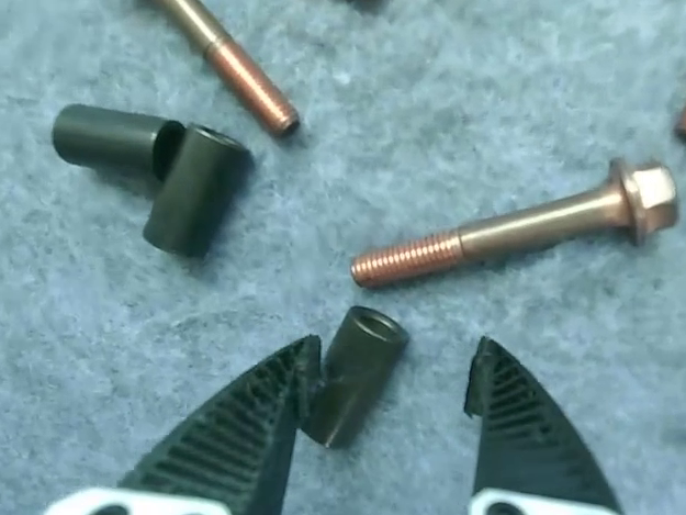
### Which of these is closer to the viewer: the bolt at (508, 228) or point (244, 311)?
Should be the bolt at (508, 228).

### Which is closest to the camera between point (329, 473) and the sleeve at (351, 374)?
I'd say the sleeve at (351, 374).

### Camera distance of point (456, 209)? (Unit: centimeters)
Point (456, 209) sits about 12.6 cm away.

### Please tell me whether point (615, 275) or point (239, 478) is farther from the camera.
That would be point (615, 275).

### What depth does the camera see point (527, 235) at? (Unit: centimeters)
Approximately 11.4 cm.

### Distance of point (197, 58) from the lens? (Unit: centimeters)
I'd estimate 14.4 cm.

